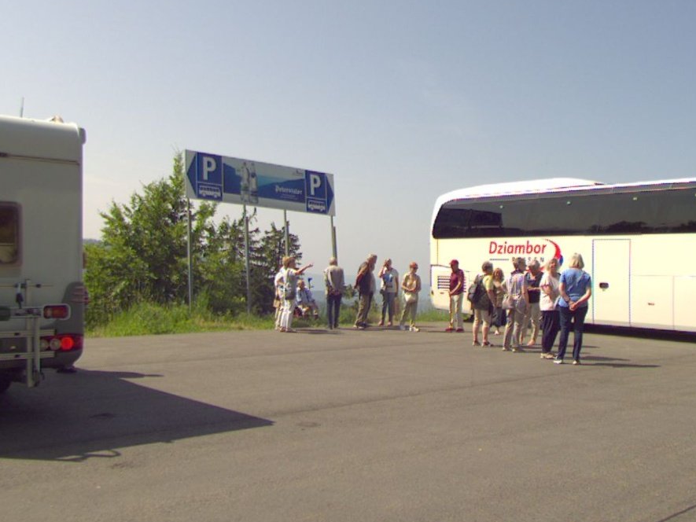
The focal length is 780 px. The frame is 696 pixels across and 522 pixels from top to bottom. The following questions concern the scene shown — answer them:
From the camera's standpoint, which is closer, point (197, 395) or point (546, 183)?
point (197, 395)

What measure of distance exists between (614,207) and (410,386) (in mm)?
9974

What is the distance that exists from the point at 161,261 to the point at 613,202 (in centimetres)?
1195

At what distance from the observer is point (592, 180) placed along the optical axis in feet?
62.3

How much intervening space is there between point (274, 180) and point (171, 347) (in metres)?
9.08

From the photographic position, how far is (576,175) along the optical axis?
1928 cm

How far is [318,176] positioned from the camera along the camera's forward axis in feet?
75.8

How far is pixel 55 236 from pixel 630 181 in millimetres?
13579

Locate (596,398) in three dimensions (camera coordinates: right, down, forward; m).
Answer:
(2.86, 1.53, 9.08)

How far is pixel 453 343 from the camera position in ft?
49.6

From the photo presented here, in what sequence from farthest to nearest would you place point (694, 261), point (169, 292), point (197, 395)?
1. point (169, 292)
2. point (694, 261)
3. point (197, 395)

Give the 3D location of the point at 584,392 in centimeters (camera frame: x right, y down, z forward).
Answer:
(284, 152, 944)

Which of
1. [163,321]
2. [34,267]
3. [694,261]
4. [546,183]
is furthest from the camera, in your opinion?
[546,183]

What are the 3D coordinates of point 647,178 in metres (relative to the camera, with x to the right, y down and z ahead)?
(6.56, -1.74, 17.31)

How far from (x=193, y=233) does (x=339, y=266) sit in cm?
639

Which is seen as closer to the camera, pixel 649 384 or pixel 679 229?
pixel 649 384

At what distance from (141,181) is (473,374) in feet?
46.8

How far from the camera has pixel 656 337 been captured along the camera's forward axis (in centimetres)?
1679

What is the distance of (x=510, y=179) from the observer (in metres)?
20.9

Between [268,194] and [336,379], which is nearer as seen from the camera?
[336,379]

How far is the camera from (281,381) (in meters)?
10.1

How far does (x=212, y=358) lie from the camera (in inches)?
477

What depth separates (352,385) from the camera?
32.0 ft
